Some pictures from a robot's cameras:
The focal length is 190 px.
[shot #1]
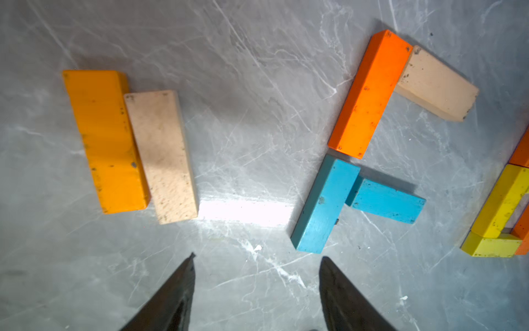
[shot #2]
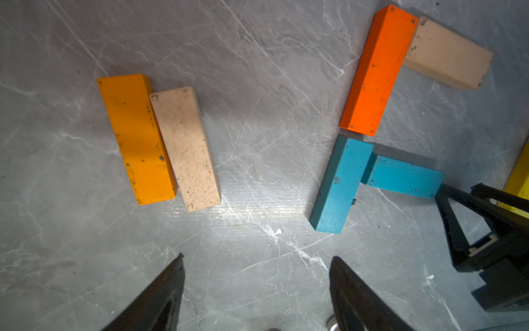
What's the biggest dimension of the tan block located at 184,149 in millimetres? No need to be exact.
88 millimetres
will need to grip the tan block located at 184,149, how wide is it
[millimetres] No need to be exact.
30 millimetres
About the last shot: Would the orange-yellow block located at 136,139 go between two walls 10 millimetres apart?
no
